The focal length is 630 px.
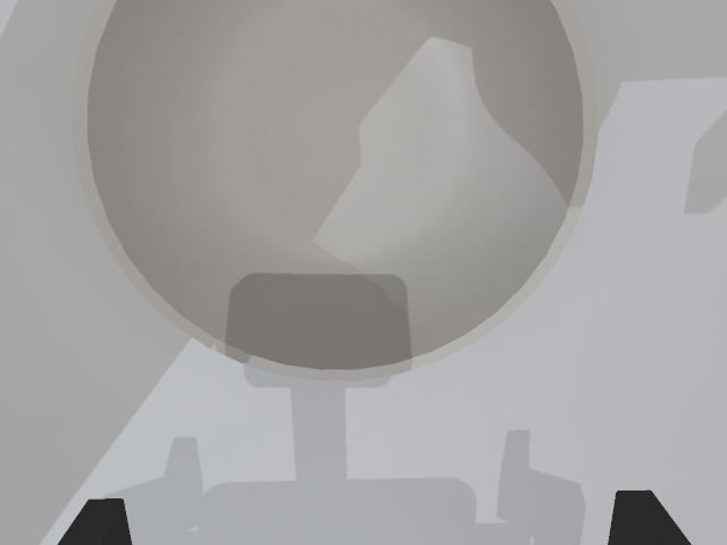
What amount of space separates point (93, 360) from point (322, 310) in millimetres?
70

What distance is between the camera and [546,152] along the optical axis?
0.136 metres

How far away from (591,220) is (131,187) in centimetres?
11.4

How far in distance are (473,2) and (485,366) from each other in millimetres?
99

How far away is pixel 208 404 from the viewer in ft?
0.602

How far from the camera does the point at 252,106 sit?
147 millimetres

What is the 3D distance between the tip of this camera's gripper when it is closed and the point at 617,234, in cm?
10.2

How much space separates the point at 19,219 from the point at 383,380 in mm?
106

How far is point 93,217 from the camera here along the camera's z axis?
0.130 meters

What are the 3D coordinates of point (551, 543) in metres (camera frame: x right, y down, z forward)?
(0.063, 0.091, 0.210)

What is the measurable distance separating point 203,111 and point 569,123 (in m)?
0.081

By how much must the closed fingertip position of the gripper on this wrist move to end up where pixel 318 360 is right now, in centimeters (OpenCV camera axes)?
(-1.2, -2.8, 3.0)

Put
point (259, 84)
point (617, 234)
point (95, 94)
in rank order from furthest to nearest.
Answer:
point (617, 234)
point (259, 84)
point (95, 94)

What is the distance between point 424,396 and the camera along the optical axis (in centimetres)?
18.5

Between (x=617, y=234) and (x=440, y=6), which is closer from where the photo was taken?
(x=440, y=6)

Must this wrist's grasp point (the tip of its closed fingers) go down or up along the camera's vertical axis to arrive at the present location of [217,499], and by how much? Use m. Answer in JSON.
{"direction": "down", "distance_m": 0.022}

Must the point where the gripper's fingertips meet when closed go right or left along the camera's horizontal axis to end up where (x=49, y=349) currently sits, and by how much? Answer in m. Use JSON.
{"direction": "left", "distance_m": 0.089}

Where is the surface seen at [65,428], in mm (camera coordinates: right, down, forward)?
(-88, 46, 185)

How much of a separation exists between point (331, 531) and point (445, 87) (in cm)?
14.3

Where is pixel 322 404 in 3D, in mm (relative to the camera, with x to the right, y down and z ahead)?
(-12, 39, 185)

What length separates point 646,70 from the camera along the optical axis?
15.1cm

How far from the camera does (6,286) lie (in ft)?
0.547

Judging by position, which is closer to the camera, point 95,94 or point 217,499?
point 95,94

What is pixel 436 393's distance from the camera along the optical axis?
0.607 ft

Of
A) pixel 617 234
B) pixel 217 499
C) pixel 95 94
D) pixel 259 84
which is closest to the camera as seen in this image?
pixel 95 94

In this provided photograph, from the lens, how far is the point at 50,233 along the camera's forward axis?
16.1cm
